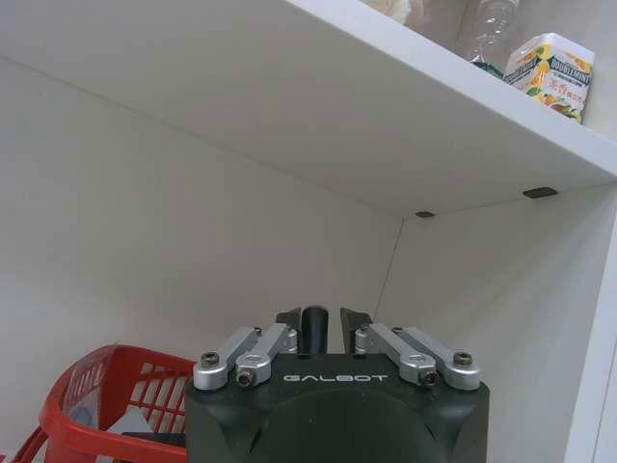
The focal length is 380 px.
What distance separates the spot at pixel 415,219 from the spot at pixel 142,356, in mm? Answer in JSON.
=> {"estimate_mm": 301}
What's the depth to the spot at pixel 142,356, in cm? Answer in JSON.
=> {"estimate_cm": 33.5}
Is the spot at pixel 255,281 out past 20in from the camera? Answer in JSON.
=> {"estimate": false}
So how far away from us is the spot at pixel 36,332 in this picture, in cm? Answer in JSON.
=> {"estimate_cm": 32.6}
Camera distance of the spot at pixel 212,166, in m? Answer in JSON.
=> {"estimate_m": 0.376}
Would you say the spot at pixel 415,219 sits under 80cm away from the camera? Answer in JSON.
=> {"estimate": true}
